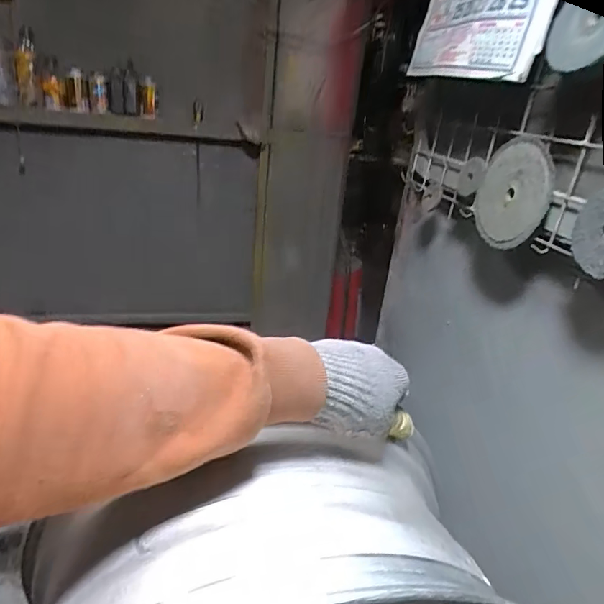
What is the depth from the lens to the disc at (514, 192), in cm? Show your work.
Opposite edges: (536, 138), (494, 248)
Actual size across the line of sight: about 14.6 cm
Size in pixels = sqrt((536 - 494)^2 + (248 - 138)^2) = 118 px
Focal length: about 450 px
Depth = focal length * actual size / size in pixels = 450 * 14.6 / 118 = 55.7 cm
